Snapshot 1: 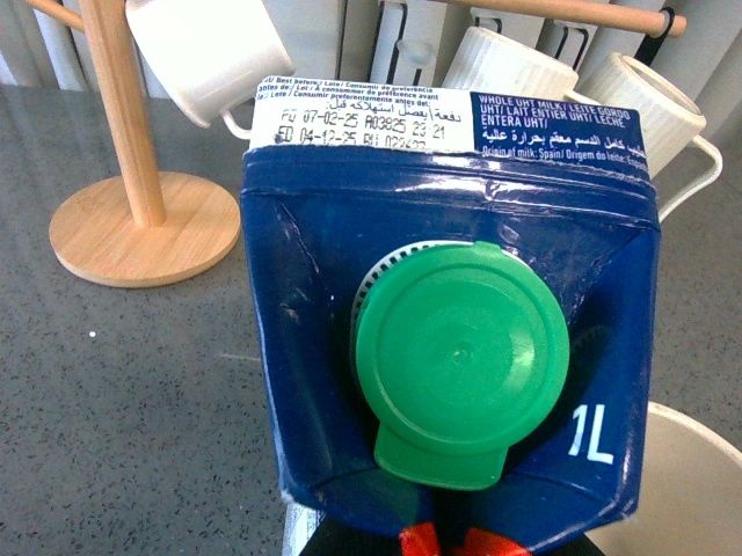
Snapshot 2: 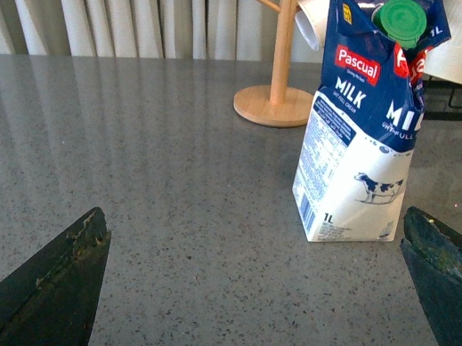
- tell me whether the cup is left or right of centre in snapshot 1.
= left
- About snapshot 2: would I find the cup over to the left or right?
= right
